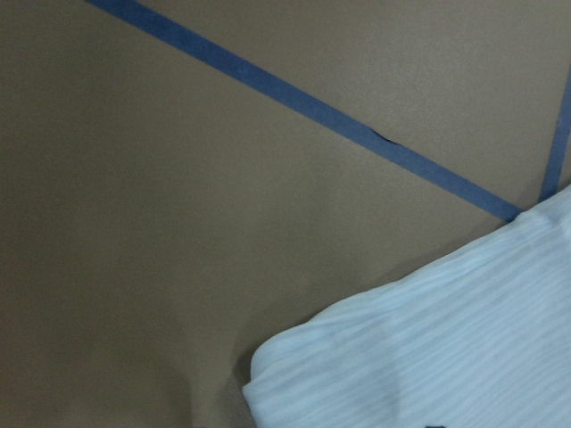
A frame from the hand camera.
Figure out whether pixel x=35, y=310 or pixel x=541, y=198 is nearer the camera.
pixel x=35, y=310
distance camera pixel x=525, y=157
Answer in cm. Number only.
21.0
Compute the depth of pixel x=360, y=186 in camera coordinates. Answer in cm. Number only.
18.2
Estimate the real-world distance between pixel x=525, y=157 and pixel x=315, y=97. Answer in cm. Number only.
11.5
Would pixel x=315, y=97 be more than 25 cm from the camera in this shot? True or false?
False
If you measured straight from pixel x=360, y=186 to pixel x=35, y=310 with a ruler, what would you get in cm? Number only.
13.4
